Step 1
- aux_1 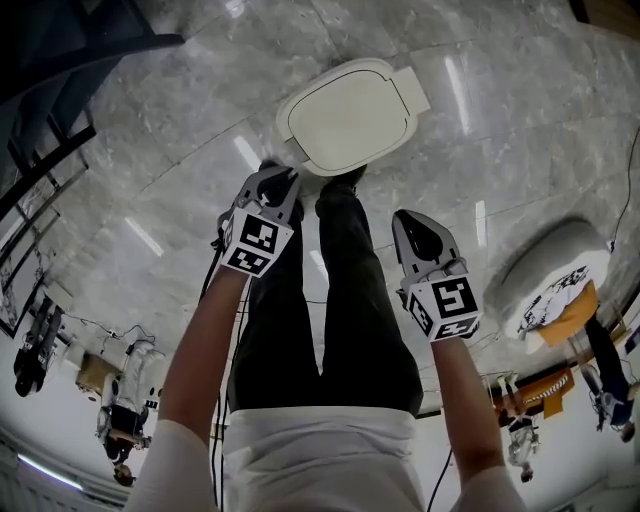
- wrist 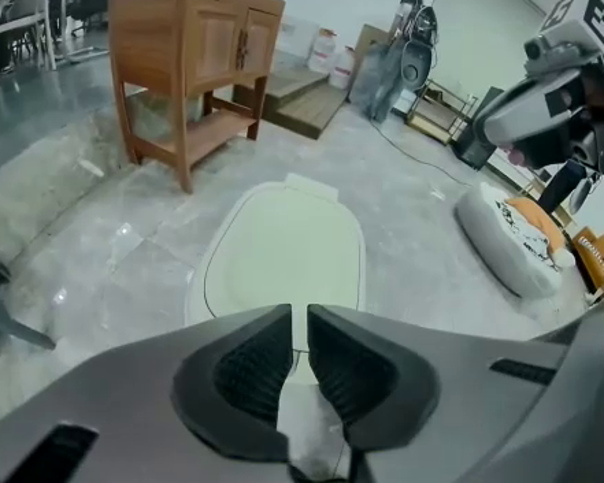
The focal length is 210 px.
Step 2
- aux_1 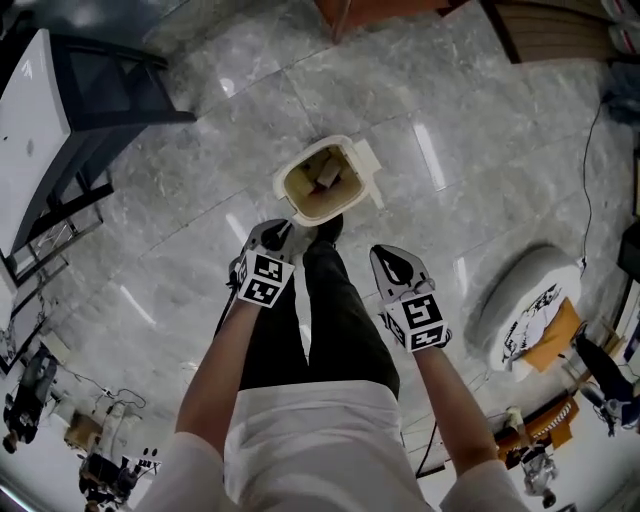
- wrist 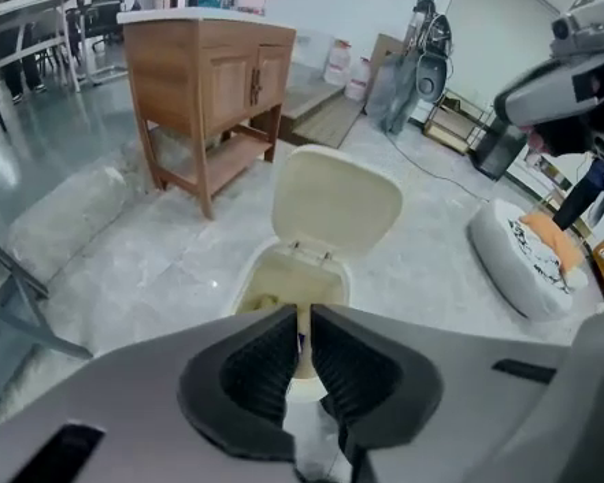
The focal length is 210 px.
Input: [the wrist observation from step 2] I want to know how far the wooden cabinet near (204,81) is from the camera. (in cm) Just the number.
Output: 43.4
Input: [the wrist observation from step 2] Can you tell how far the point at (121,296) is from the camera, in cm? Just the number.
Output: 61.0
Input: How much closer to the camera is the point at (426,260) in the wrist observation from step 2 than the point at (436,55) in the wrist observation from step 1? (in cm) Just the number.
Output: 73.0
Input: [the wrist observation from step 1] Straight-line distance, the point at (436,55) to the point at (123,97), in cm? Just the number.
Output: 333.6
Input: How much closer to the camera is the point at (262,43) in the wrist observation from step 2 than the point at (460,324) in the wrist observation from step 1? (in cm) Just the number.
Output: 23.1
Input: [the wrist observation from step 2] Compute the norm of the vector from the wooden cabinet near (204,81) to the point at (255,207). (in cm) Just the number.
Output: 61.3
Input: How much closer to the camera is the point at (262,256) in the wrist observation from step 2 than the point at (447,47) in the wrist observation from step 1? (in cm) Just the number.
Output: 121.6
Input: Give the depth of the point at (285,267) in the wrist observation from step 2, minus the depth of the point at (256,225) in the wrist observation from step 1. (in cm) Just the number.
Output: 18.1
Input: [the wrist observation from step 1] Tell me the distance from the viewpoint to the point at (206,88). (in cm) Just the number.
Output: 50.9
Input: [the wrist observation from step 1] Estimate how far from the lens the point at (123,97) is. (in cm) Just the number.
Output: 50.4
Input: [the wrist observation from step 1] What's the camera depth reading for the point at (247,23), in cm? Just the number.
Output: 45.2
